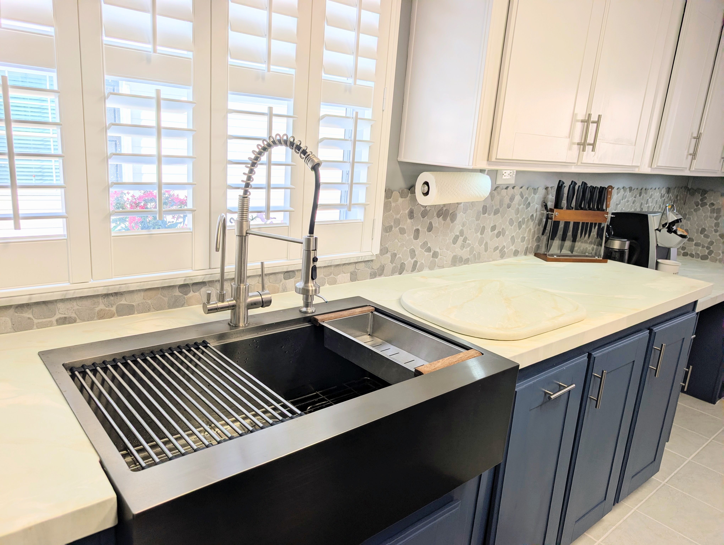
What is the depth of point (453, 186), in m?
1.709
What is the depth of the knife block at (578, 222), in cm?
228.1
